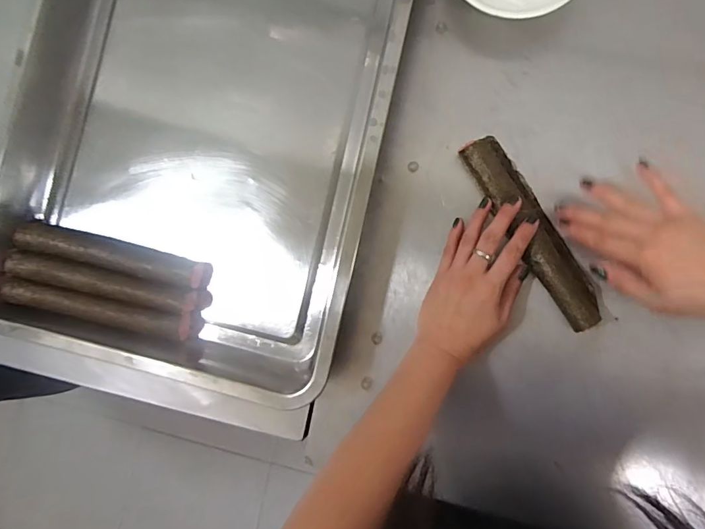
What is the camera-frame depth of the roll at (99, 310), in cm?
46.1
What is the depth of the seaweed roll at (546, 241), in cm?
43.5
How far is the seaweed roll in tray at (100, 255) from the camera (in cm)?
46.5
